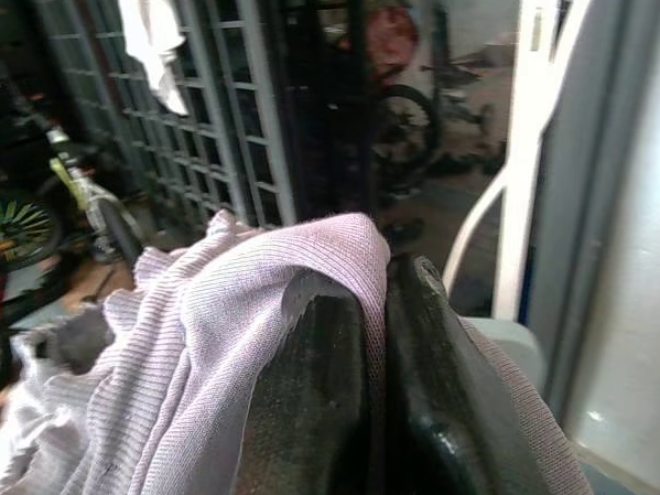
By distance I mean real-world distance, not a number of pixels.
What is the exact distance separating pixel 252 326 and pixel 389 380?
3.9cm

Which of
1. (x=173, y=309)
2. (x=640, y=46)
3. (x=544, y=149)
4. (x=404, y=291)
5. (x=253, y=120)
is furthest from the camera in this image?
(x=253, y=120)

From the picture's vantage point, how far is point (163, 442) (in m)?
0.095

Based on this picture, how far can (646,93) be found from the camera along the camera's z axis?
1.637 feet

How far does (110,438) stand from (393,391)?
0.249ft

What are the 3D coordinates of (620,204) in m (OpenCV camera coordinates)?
(0.376, -0.056, 0.577)

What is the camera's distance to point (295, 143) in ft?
3.470

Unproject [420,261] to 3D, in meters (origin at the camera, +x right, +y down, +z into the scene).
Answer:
(0.017, 0.003, 0.083)

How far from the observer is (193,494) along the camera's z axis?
87mm

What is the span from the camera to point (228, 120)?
112.0cm

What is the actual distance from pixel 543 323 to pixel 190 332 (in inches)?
27.81

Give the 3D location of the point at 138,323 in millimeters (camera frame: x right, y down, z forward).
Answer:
(-51, 20, 117)

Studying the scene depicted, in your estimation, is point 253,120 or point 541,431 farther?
point 253,120

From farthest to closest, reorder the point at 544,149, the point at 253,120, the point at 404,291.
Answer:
the point at 253,120 → the point at 544,149 → the point at 404,291

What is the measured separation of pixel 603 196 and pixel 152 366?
59.9 cm

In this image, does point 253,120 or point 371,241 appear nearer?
point 371,241

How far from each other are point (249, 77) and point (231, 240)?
0.971 m

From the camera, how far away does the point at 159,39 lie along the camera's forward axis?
1124 mm

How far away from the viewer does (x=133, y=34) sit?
3.743ft

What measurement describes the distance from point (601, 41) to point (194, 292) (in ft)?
1.767

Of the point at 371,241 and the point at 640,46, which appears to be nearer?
the point at 371,241

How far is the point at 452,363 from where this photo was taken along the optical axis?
0.061m

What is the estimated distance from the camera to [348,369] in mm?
63
